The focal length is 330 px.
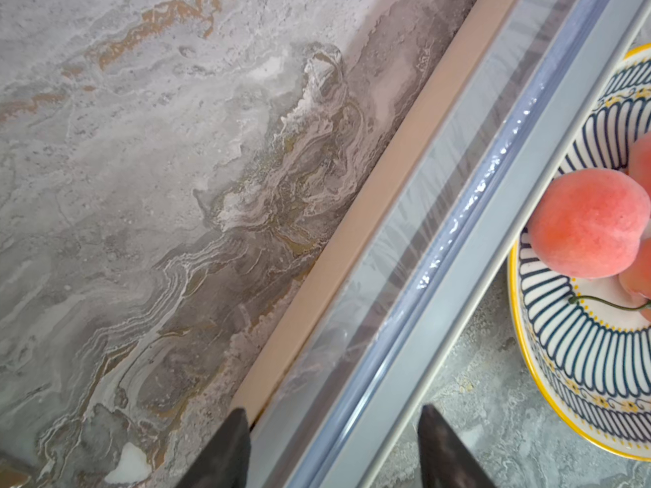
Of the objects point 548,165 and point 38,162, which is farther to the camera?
point 38,162

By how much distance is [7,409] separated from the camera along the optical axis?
0.164m

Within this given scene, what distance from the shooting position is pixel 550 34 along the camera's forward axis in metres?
0.121

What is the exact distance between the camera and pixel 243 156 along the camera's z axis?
168mm

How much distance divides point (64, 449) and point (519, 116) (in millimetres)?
247

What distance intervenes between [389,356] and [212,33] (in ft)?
0.524

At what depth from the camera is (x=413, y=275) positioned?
0.396ft

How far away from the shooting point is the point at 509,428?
20.4 centimetres

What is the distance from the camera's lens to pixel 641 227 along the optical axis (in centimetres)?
14.3

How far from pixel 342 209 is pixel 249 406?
0.097 meters

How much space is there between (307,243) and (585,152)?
164mm

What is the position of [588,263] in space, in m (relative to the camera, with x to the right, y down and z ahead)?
(0.120, 0.008, 0.148)

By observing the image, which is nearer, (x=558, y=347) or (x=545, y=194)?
(x=545, y=194)

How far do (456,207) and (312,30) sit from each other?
0.114m

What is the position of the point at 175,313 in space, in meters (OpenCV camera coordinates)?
(-0.075, 0.032, 0.170)

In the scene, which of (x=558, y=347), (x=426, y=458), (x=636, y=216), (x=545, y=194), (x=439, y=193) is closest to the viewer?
(x=426, y=458)

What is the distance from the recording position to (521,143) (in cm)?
12.3

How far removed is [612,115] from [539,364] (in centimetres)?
13.6

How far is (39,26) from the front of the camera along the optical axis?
151 mm

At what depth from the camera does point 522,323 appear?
15.7cm

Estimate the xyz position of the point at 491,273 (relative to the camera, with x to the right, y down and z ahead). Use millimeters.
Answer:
(64, 10, 126)

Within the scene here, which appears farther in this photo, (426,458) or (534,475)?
(534,475)

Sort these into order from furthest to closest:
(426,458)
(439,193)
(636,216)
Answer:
(636,216) → (439,193) → (426,458)
